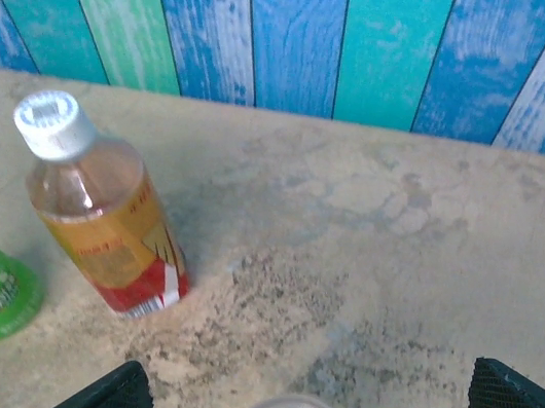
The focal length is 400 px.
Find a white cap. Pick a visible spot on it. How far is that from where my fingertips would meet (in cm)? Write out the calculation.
Where the fingertips would meet: at (309, 381), depth ≈ 9.6 cm
White cap: at (51, 121), depth ≈ 18.8 cm
Forward = object depth - fingertip depth = 18.8 - 9.6 = 9.2 cm
Right of the fingertips ≈ -12.0 cm
Down from the fingertips ≈ -9.0 cm
Distance = √(forward² + right² + down²) = √(9.2² + (-12.0)² + (-9.0)²) = 17.6 cm
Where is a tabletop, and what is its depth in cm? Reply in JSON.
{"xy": [283, 299], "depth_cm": 34.4}
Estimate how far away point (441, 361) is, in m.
0.32
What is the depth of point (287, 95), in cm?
47.4
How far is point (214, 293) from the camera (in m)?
0.34
